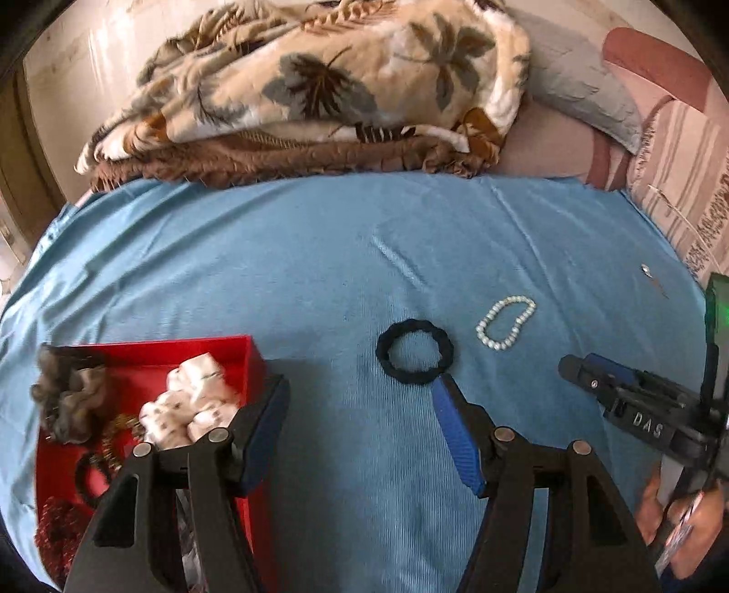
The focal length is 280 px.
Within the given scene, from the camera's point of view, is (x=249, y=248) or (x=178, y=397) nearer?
(x=178, y=397)

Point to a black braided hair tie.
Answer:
[415,351]

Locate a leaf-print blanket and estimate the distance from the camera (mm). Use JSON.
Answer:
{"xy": [319, 82], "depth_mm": 263}

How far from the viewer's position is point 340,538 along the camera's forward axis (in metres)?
0.13

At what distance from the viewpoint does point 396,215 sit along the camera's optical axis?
309 millimetres

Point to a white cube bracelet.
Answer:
[499, 345]

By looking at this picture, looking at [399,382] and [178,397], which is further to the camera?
[399,382]

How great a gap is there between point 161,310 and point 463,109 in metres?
0.47

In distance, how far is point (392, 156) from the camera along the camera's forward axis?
0.37 meters

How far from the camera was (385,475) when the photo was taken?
15.4cm

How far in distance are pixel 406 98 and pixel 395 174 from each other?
0.12 metres

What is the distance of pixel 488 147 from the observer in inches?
14.25

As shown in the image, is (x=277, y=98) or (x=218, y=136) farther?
(x=218, y=136)

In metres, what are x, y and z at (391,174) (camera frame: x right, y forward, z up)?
(0.042, 0.378, 0.193)

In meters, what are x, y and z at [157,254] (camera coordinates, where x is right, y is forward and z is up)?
(-0.246, 0.266, 0.061)

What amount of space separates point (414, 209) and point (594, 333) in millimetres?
250

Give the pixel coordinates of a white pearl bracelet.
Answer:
(506, 322)

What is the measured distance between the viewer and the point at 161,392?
0.566 feet

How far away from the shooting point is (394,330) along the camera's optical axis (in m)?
0.21

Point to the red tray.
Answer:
(246, 356)

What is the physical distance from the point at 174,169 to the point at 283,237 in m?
0.28

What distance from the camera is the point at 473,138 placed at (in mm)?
358
